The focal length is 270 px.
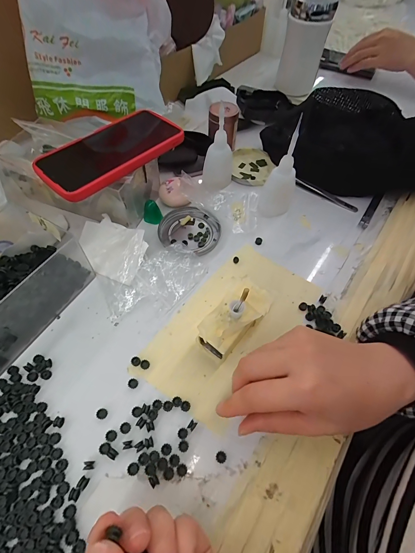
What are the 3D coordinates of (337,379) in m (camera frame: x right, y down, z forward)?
(0.086, 0.069, 0.180)

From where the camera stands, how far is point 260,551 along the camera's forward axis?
0.197 m

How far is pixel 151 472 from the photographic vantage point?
0.219 metres

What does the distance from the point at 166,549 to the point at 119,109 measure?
49.9 centimetres

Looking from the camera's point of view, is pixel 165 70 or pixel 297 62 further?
pixel 297 62

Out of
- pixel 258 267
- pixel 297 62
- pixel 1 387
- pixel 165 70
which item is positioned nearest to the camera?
pixel 1 387

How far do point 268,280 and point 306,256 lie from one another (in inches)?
2.51

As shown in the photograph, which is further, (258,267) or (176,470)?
(258,267)

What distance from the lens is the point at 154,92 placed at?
0.417m

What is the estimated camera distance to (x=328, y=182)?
38.8 centimetres

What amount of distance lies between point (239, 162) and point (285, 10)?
45.1 centimetres

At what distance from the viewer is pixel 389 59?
529 millimetres

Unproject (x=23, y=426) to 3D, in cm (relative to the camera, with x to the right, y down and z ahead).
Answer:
(-15.9, 13.0, 23.3)

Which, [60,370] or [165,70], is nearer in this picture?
[60,370]

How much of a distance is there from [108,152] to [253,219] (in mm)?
369

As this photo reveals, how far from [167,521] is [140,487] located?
0.214 ft

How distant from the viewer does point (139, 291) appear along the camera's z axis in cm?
29.7

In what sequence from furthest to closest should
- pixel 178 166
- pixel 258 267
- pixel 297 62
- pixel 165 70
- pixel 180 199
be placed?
pixel 297 62
pixel 165 70
pixel 178 166
pixel 180 199
pixel 258 267

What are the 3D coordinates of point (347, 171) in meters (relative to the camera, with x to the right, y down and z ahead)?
(0.188, -0.142, 0.362)

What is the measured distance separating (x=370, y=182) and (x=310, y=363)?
0.989 feet

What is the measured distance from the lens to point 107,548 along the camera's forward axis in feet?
0.436

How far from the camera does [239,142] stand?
0.497 m

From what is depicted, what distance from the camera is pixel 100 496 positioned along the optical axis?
0.212 metres
